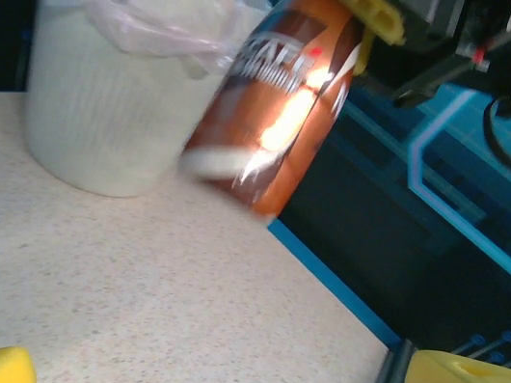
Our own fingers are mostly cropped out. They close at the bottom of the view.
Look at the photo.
How far apart sideways are the gripper tips and the bin at pixel [103, 126], and in what direction?
[A] left: 14 cm [B] right: 14 cm
A
If the gripper moves 19 cm in the direction it points, is it still short of the bin at pixel [103, 126], or not?
[A] No [B] Yes
B
